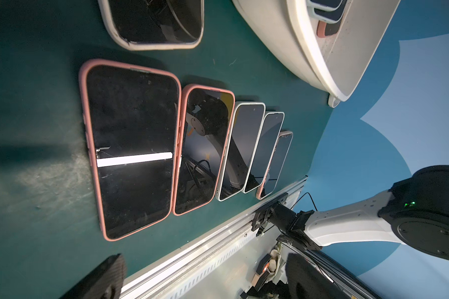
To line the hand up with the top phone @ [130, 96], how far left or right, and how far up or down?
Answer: 5.7 cm left, 7.2 cm up.
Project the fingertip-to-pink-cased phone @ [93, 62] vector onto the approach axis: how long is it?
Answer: 5.7 cm.
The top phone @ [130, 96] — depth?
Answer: 12.6 cm.
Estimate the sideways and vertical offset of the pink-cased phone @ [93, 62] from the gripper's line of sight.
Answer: 7.0 cm left, 9.3 cm up.
